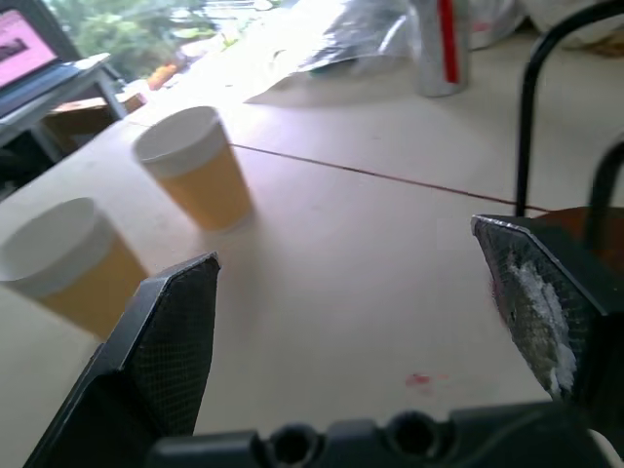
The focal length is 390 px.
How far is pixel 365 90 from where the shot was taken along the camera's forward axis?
1.334ft

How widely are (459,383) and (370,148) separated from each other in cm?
21.0

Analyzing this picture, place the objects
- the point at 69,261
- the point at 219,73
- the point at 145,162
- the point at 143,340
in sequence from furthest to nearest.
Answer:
the point at 219,73
the point at 145,162
the point at 69,261
the point at 143,340

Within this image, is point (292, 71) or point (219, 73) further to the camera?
point (219, 73)

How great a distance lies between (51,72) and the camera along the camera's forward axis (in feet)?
3.552

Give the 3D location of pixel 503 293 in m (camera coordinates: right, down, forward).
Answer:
(0.044, 0.014, 0.086)

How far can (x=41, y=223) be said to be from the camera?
0.241 meters

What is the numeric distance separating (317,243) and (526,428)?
0.225 m

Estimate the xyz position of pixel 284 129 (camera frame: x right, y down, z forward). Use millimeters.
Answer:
(-24, -109, 403)

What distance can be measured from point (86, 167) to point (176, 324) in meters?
0.547

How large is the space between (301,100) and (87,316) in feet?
1.014

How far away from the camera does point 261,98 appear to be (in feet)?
1.574

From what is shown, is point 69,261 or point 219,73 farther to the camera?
point 219,73

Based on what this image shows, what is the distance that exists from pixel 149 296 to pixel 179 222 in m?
0.296

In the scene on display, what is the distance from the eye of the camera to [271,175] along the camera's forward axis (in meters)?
0.343

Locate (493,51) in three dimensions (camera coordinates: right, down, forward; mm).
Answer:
(192, -188, 391)

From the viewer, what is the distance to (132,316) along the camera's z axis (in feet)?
0.225

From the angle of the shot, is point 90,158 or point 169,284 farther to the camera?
point 90,158

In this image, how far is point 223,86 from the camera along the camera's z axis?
1.872 ft

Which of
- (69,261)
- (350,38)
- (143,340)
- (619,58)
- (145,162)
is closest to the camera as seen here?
(143,340)

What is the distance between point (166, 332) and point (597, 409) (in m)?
0.074

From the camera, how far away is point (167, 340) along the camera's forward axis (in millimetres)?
71

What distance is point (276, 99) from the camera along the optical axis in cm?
46.1
